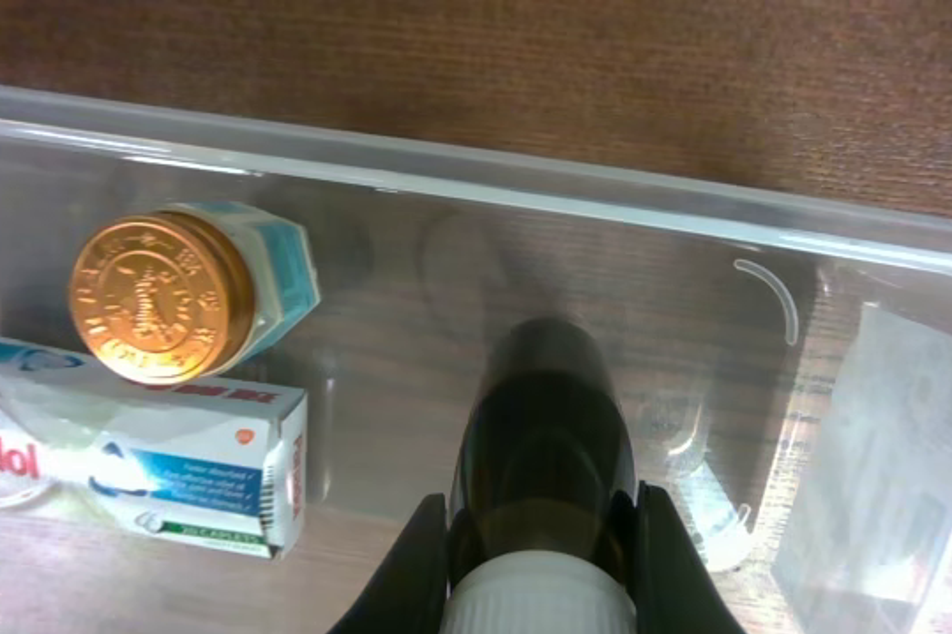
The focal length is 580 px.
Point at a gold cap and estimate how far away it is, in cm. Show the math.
Position in the image: (163, 294)
Edge pixels: (71, 313), (251, 283)
Size in pixels = sqrt((251 - 71)^2 + (313 - 283)^2) = 182 px
Real size ≈ 4.0 cm
Distance = focal length * real size / size in pixels = 580 * 4.0 / 182 = 12.7 cm
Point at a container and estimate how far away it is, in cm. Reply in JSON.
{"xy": [834, 338], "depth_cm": 17.2}
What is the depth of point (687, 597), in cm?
6.2
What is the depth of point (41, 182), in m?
0.181
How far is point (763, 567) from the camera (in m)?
0.192
